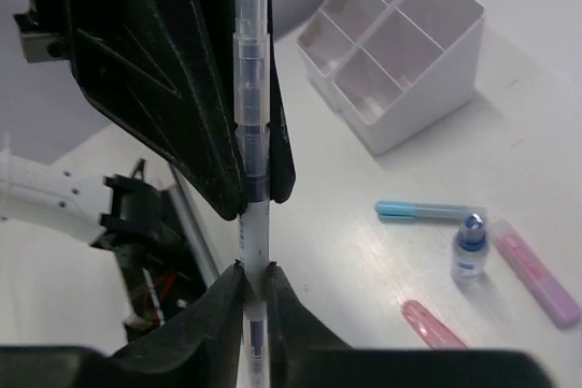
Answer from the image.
The estimated depth of the small blue-capped bottle at (x=470, y=245) from the camera is 359 millimeters.
The left/right displacement of the pen at (x=392, y=211) relative to the tool tip is 144 millimeters right.
The pink marker at (x=556, y=302) sits 371 millimeters from the gripper's fingertips.
